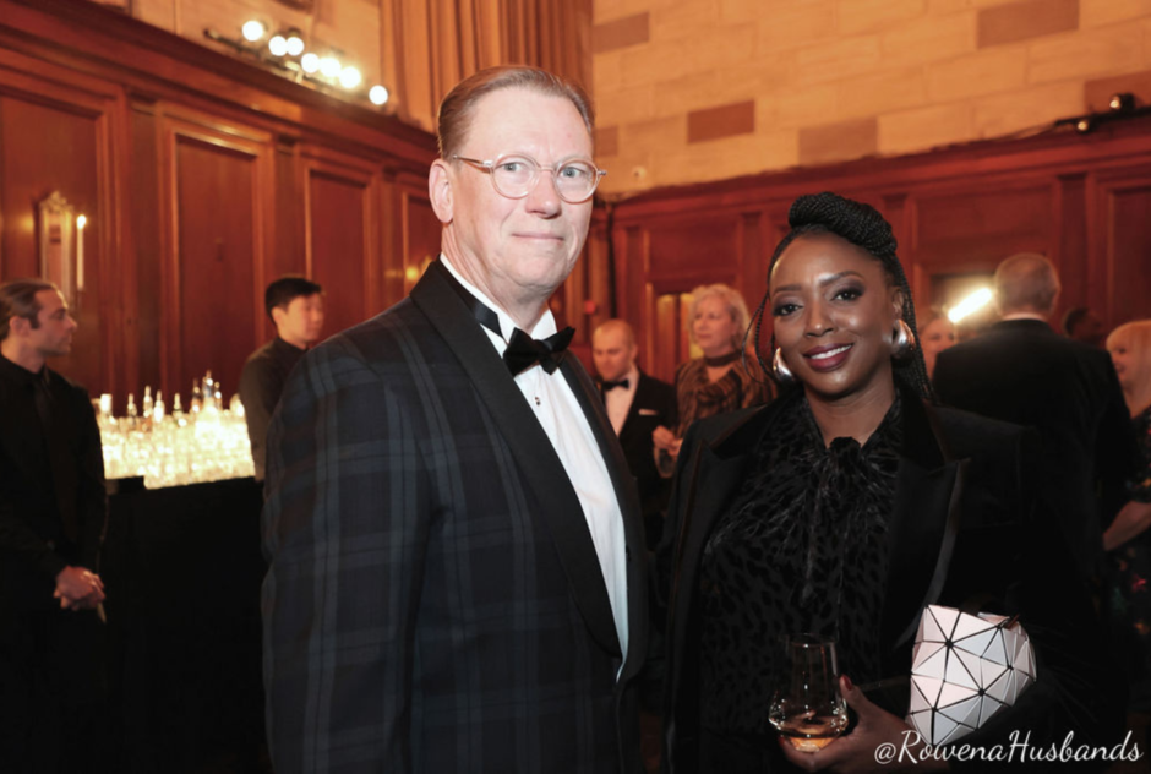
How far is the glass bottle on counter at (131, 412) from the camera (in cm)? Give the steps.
Edges: (131, 392), (131, 431)
Real span ≈ 19.5 cm
Span in pixels = 431 − 392 = 39 px
Focal length ≈ 860 px
Distance from the camera = focal length × real span ÷ span in pixels = 860 × 19.5 ÷ 39 = 430.0 cm
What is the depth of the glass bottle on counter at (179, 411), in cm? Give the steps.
Edges: (174, 394), (184, 427)
Real span ≈ 18.6 cm
Span in pixels = √((184 − 174)² + (427 − 394)²) = 34 px
Distance from the camera = focal length × real span ÷ span in pixels = 860 × 18.6 ÷ 34 = 470.5 cm
